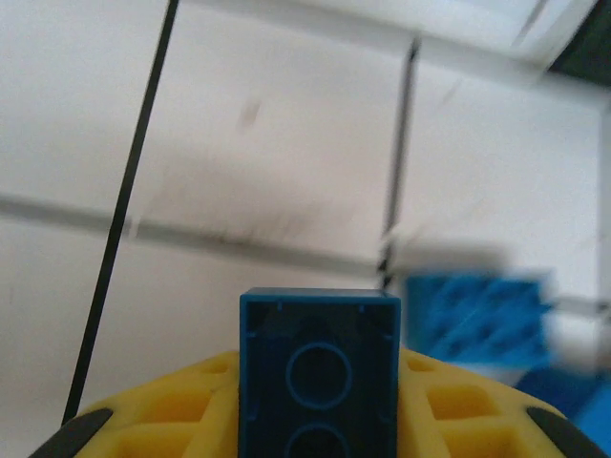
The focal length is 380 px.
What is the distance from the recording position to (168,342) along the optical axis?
0.422ft

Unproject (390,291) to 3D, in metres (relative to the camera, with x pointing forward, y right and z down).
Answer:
(0.143, 0.033, 0.023)

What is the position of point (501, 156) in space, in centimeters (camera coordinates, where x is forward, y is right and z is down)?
(15.9, 8.4, -3.2)

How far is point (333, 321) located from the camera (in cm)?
7.5

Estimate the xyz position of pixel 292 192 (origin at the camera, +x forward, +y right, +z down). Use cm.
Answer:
(14.3, -0.4, -1.5)

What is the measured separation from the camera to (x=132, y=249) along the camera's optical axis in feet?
0.431

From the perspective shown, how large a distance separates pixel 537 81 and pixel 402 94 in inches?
2.57

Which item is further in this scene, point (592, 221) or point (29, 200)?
point (592, 221)

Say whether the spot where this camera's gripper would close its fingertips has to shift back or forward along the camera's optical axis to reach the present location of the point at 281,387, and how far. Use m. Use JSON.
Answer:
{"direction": "back", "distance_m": 0.021}

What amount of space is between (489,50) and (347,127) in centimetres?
6.6

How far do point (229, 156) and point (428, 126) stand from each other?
0.082 m

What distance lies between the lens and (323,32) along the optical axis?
0.155 metres

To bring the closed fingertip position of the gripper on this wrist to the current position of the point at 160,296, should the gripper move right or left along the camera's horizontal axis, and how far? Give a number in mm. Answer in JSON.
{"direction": "left", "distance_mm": 51}

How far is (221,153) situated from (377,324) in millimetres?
94

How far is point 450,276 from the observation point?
127 millimetres

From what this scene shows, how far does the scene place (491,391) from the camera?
0.207ft

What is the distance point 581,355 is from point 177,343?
0.517 feet

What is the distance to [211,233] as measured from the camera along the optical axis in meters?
0.136

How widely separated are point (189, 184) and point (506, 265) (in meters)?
0.128

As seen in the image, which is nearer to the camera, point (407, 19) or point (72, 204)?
point (72, 204)

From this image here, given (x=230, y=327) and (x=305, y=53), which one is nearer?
(x=230, y=327)

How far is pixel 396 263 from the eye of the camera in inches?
5.71

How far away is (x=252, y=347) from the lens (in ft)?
0.239

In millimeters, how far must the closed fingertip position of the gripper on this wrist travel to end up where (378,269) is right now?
60

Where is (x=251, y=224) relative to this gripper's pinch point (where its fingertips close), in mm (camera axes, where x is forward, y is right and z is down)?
(45, -21, -37)
